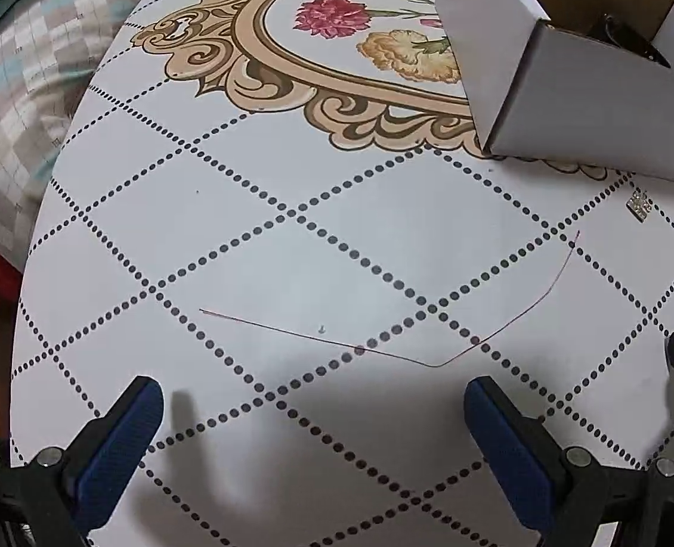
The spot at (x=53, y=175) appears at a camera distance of 15.3 cm.
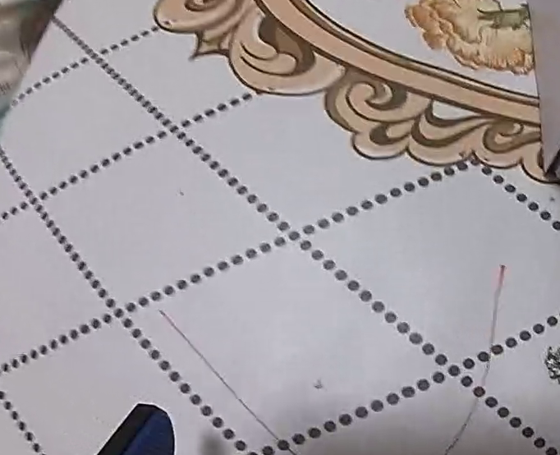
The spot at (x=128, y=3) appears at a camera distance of 21.3 cm.
